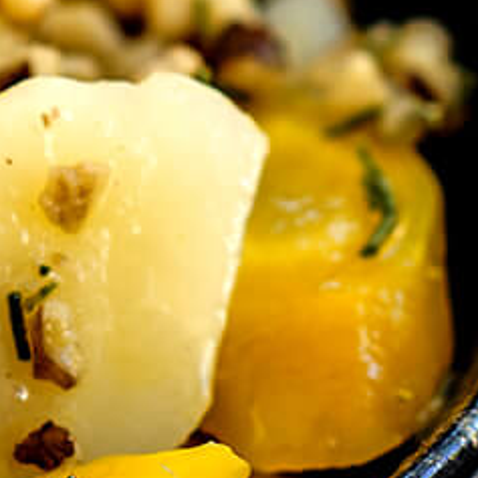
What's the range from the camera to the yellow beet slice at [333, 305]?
28.3 cm.
